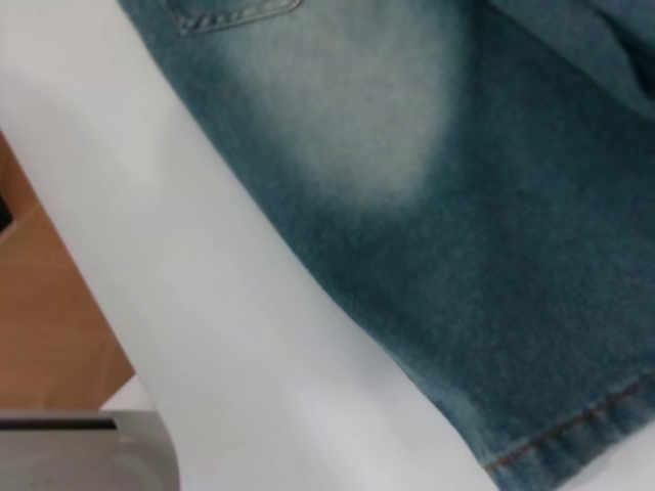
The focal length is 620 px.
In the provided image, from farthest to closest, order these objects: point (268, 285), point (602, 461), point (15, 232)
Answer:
point (15, 232)
point (268, 285)
point (602, 461)

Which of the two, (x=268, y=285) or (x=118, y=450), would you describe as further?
(x=118, y=450)

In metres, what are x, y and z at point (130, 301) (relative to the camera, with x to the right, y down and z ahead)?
(-0.101, 0.027, 0.309)

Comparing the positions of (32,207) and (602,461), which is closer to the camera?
(602,461)

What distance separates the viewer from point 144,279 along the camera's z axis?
0.309 m

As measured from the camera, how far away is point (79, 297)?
1.361 m

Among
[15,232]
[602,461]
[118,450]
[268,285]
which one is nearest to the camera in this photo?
[602,461]

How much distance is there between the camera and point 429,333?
0.781 feet

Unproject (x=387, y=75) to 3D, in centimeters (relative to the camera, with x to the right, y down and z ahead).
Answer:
(2.4, -8.0, 28.8)

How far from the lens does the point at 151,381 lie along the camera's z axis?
0.961ft

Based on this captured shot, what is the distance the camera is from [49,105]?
1.196 feet

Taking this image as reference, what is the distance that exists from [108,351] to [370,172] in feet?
3.797

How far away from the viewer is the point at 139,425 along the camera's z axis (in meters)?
0.749

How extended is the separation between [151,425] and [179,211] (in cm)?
53.6

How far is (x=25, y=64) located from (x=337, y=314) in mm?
263

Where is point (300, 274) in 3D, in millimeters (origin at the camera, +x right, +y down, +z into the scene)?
(-15, 12, 278)

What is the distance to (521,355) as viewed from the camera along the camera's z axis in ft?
0.748

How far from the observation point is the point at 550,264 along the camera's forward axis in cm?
24.1

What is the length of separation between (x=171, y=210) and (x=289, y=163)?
0.068 meters

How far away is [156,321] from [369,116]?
0.141m

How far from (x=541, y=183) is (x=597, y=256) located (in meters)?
0.036

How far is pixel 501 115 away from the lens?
263mm

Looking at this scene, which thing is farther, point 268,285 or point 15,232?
point 15,232
